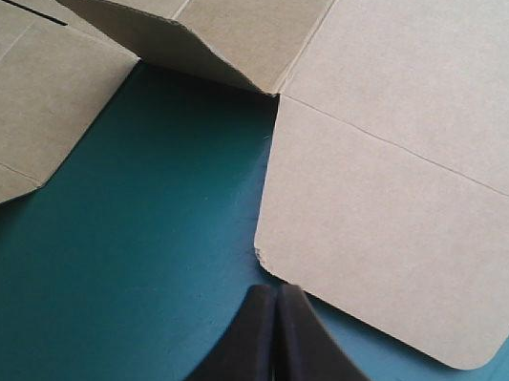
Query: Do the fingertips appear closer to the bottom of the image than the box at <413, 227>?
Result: yes
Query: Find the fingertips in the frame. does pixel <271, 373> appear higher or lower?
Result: lower
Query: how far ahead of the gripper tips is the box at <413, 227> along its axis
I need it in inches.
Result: 5.0 inches
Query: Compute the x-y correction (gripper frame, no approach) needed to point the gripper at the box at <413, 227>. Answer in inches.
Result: 3.0 inches right and 1.3 inches down
